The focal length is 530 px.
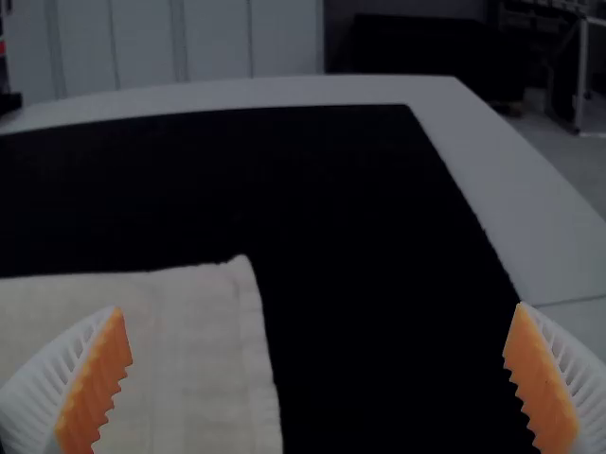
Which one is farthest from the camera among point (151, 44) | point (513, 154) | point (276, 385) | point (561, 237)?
point (151, 44)

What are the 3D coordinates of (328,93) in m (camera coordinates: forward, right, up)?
(0.971, 0.034, 0.274)

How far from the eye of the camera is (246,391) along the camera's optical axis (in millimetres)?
338

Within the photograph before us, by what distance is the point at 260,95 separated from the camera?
970mm

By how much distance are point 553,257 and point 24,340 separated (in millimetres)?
511

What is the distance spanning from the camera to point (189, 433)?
304 mm

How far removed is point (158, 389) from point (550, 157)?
2.706 m

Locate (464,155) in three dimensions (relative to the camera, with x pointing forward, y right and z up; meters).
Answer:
(0.712, 0.220, 0.116)

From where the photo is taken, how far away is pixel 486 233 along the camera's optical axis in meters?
0.532

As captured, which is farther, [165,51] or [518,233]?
[165,51]

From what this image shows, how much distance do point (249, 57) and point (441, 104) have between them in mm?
2788

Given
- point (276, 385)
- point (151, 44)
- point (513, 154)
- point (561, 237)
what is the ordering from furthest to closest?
point (151, 44)
point (513, 154)
point (561, 237)
point (276, 385)

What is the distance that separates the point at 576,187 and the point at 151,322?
238.9 centimetres

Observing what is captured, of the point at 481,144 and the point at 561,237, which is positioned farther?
the point at 481,144

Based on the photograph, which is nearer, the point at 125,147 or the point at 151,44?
the point at 125,147

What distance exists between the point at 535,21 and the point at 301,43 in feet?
6.166

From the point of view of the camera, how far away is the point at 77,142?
760 mm

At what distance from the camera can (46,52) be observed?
10.547ft

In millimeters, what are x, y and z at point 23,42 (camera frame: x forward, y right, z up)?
(2969, -2078, 1412)

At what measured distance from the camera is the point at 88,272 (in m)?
0.456

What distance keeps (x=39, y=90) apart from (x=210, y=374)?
3.766 metres

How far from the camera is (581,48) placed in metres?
2.610

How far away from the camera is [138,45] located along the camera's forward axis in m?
3.341
